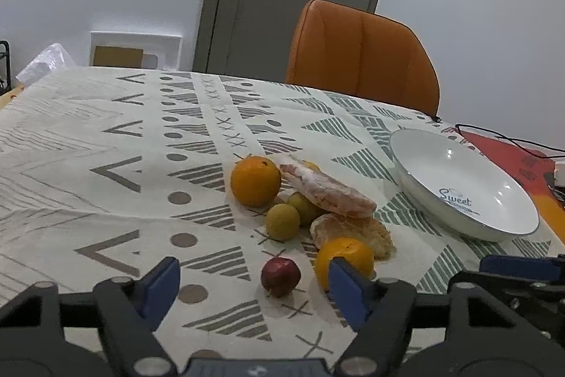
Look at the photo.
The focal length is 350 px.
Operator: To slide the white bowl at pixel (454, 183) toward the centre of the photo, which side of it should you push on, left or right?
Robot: right
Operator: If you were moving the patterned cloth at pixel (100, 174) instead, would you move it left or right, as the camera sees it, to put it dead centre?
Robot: right
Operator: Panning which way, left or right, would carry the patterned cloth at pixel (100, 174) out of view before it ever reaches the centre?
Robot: right
